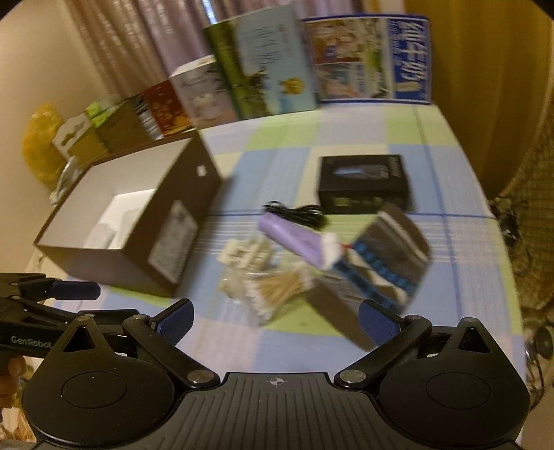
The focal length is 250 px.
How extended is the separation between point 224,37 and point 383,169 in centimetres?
44.2

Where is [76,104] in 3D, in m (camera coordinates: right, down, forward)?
(-1.460, -0.987, 1.276)

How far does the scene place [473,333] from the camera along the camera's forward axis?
0.220 feet

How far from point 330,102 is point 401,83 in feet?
0.618

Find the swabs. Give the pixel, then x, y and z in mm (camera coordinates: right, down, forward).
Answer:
(277, 290), at (1, 57, 283)

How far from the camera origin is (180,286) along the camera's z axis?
0.350 metres

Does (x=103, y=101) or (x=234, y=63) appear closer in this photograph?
(x=234, y=63)

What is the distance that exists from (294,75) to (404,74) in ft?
0.839

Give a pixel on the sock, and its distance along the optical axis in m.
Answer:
(387, 262), 0.258 m

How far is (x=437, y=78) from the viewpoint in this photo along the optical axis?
0.495 metres

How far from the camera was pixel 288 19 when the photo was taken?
0.384 m

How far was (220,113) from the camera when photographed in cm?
60.9

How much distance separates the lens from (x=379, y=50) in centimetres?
42.1

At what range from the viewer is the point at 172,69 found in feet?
4.318

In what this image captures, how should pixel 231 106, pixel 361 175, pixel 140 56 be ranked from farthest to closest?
pixel 140 56, pixel 231 106, pixel 361 175

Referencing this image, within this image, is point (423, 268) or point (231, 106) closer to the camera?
point (423, 268)

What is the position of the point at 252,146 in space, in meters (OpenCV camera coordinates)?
(-0.050, -0.197, 0.526)

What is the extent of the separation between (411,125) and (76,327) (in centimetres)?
58.1

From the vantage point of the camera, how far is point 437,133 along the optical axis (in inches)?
16.38
